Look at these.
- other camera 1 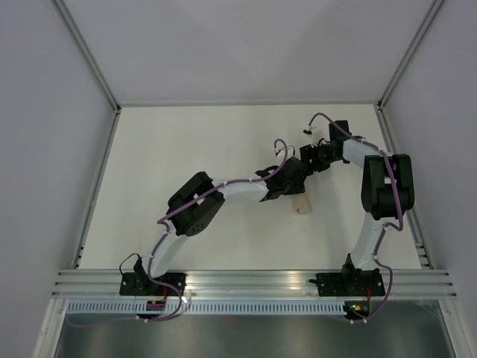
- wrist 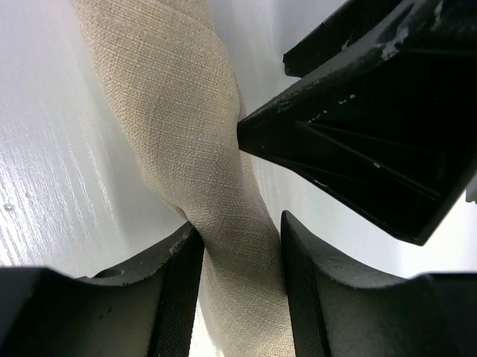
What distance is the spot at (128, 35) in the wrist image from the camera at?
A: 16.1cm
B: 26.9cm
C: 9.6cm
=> C
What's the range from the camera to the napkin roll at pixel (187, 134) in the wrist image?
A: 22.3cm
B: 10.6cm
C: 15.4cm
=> B
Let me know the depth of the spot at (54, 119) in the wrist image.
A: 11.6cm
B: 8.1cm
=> A
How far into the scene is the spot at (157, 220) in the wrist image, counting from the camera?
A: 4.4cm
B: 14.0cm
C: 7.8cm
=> B
